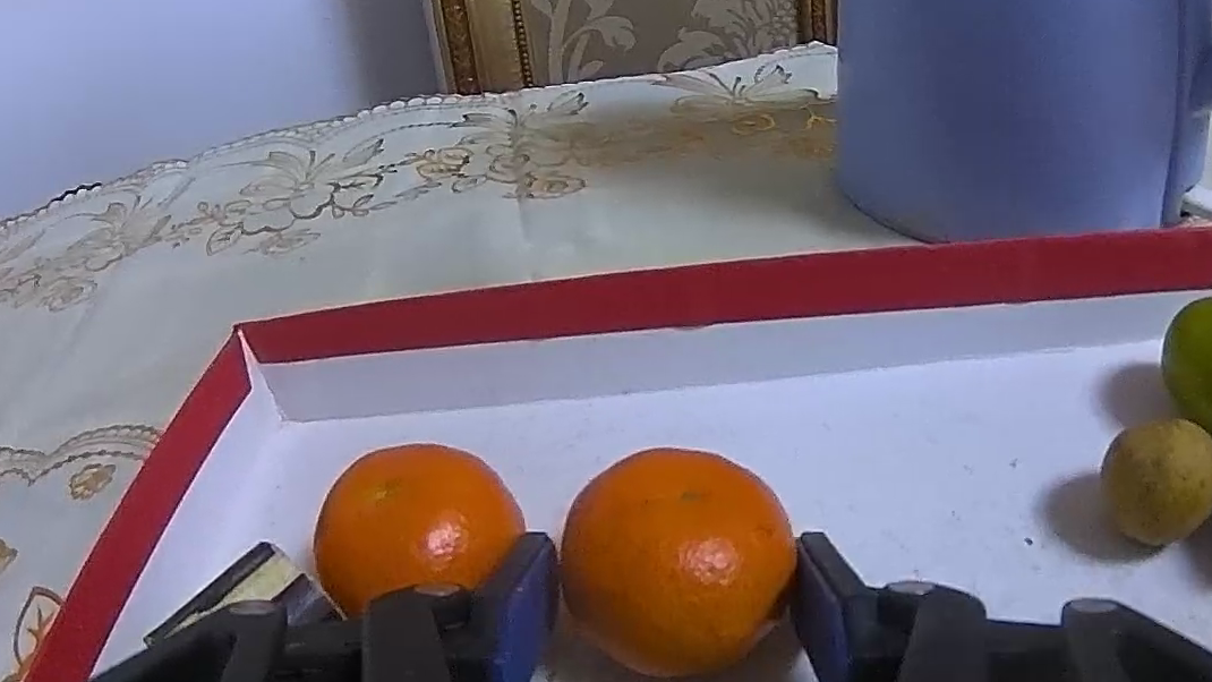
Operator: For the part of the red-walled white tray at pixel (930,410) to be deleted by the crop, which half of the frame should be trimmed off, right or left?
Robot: right
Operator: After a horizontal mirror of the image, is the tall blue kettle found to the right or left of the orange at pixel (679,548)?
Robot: left
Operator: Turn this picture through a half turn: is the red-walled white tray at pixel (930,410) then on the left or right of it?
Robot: left
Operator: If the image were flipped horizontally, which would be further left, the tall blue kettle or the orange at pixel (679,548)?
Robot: the tall blue kettle
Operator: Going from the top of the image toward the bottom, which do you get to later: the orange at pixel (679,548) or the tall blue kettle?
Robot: the orange
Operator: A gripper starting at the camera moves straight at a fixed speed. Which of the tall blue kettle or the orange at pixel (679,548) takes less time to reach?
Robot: the orange
